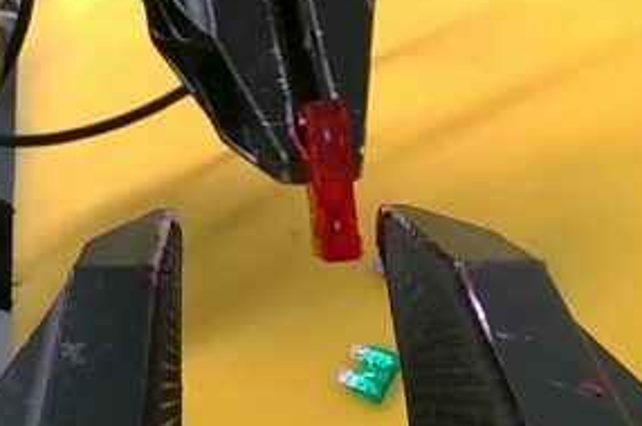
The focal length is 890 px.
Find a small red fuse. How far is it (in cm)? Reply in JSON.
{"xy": [324, 117], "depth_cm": 10.1}
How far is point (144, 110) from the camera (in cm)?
41.3
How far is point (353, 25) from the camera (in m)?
0.118
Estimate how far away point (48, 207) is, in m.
0.416
